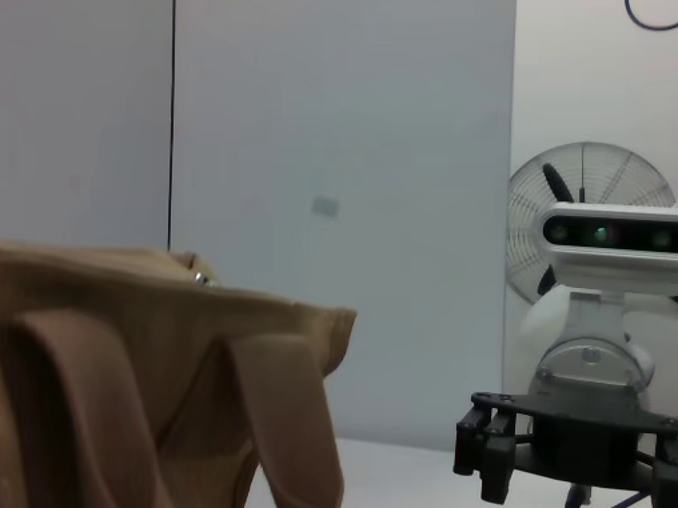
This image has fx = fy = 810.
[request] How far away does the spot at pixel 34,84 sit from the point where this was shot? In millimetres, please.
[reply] 740 mm.
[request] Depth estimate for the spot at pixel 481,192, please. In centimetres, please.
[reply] 87.4 cm.
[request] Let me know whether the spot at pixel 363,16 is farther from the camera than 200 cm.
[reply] Nope.
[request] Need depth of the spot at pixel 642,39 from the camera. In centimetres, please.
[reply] 250.2 cm.
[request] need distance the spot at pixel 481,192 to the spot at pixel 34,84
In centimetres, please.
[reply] 45.9 cm.
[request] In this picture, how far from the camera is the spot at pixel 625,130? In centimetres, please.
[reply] 251.0 cm.
